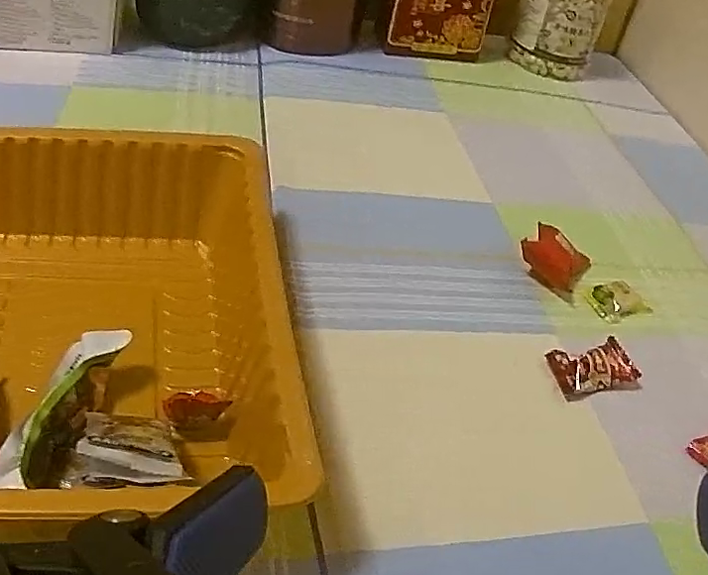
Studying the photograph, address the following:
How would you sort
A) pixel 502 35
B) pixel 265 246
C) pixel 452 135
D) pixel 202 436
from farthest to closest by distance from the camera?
pixel 502 35 > pixel 452 135 > pixel 265 246 > pixel 202 436

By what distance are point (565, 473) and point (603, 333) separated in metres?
0.131

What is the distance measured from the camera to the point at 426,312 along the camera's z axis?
465 millimetres

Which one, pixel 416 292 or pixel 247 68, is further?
pixel 247 68

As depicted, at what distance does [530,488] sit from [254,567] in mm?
149

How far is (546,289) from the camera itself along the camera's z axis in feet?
1.654

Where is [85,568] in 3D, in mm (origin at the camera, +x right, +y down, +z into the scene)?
(-36, 35, 87)

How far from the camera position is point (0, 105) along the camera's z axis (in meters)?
0.570

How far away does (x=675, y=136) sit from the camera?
746 mm

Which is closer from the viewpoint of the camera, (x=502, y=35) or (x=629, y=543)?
(x=629, y=543)

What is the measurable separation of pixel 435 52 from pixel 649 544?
1.882 feet

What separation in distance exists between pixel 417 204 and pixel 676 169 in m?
0.306

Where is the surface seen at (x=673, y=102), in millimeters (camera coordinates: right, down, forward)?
(368, -220, 791)

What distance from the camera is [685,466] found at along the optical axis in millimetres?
393

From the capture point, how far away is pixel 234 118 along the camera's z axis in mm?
616

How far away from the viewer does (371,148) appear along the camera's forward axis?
61.0 cm

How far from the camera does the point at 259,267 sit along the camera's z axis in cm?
37.9

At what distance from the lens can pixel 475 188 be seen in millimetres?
590

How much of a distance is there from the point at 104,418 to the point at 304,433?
100 mm

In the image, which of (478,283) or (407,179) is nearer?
(478,283)

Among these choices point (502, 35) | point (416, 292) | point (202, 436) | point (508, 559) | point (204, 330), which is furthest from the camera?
point (502, 35)

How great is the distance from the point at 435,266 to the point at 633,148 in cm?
32.6

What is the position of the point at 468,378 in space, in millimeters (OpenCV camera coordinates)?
(66, 53, 428)
